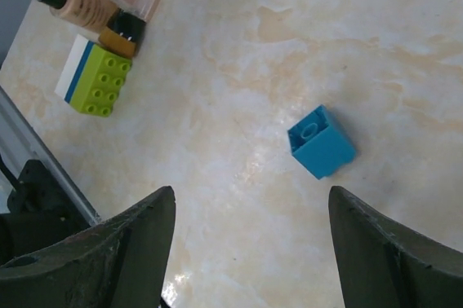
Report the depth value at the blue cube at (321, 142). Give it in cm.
22.1 cm
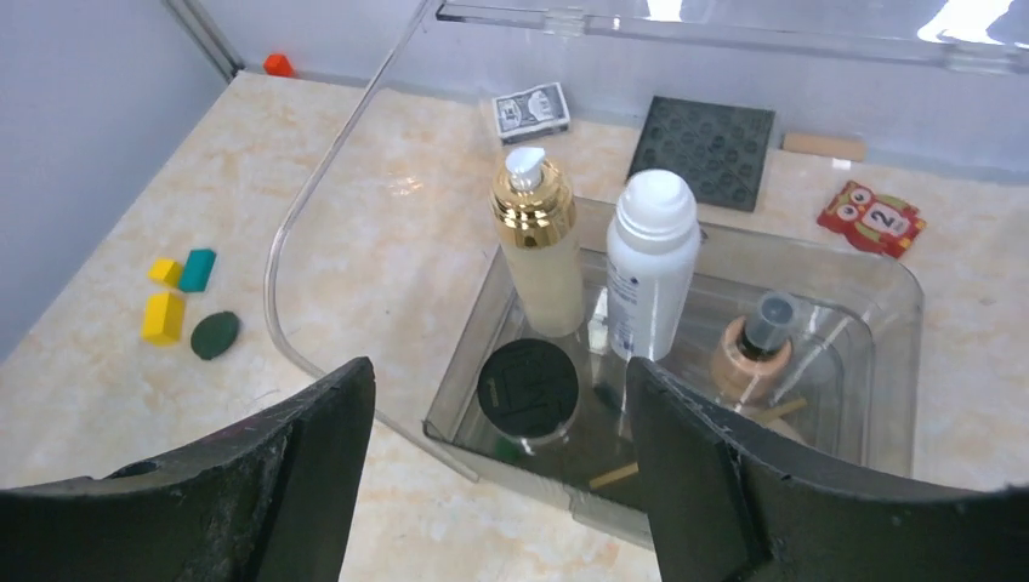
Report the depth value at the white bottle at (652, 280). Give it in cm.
24.8 cm
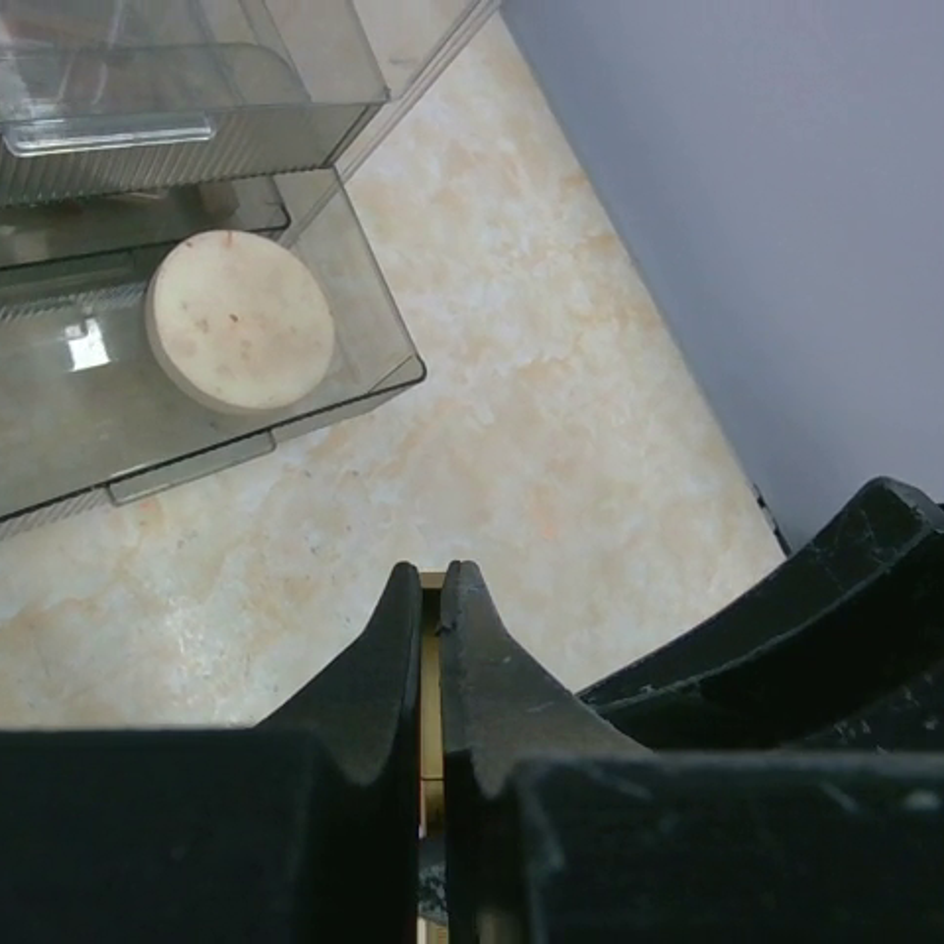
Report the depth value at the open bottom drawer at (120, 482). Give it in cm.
30.8 cm
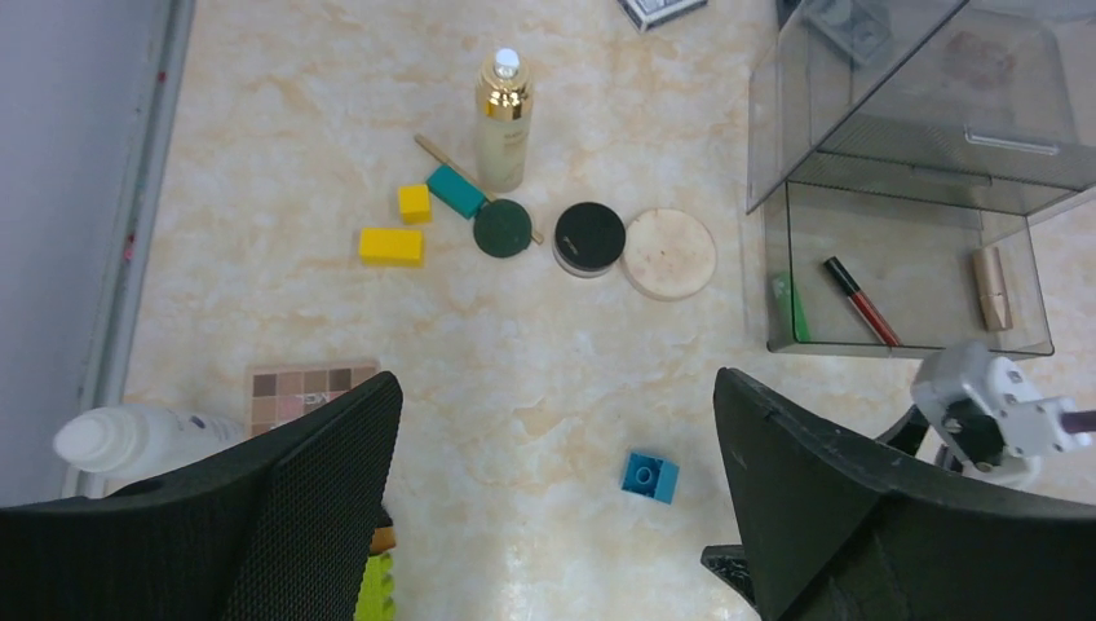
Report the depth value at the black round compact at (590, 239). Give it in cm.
48.2 cm
